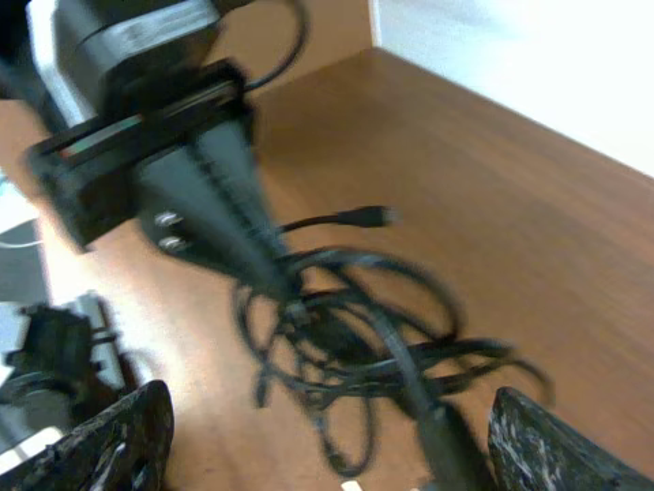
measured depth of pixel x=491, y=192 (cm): 65.1
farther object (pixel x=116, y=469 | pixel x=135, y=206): pixel x=135, y=206
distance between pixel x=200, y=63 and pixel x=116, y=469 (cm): 14.3
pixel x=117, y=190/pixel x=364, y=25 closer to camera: pixel x=117, y=190
